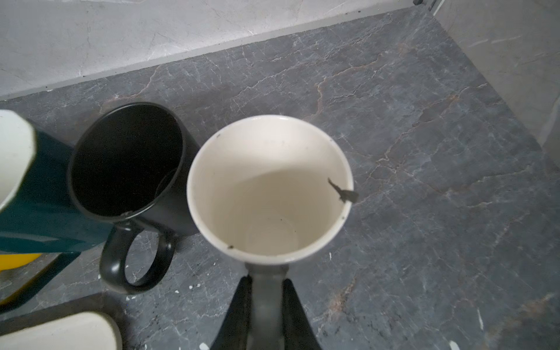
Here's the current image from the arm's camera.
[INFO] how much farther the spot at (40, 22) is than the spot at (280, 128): 5.3 inches
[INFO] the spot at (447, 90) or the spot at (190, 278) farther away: The spot at (447, 90)
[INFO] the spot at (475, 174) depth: 8.3 inches
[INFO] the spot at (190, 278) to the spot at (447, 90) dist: 14.4 inches
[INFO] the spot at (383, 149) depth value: 8.9 inches
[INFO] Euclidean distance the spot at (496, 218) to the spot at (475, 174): 1.8 inches
